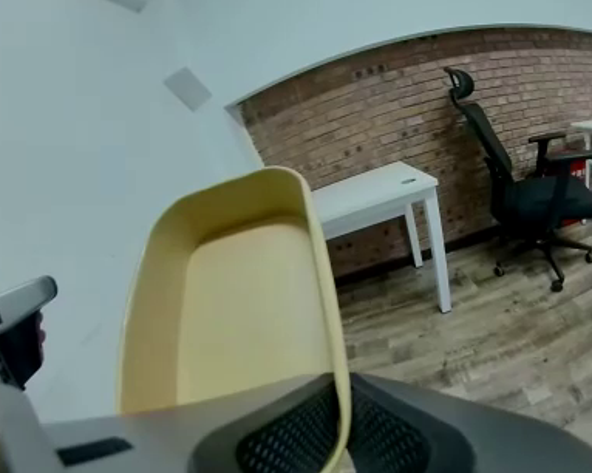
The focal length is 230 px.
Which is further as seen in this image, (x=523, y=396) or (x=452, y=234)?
(x=452, y=234)

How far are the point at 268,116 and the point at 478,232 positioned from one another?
1.650 metres

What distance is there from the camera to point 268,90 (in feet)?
4.348

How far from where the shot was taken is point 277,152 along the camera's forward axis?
4.800ft

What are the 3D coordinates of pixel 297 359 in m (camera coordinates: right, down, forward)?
(-0.001, 0.074, 0.131)

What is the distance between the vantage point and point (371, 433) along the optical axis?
0.066m

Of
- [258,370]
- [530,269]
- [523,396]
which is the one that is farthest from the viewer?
[530,269]

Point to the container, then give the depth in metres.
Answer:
(224, 323), 0.157 metres

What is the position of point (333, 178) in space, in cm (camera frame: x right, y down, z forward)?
(22.6, -37.0, 146.1)

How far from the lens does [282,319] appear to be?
0.146m

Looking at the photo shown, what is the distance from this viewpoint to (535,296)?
2.652 feet

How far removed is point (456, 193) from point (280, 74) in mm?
1299

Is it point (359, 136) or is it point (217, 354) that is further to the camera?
point (359, 136)

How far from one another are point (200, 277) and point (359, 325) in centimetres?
133.8

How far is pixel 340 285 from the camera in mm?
1760

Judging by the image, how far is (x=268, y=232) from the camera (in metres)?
0.182

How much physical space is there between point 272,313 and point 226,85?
144.0 cm

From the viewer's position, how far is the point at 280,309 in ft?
0.489
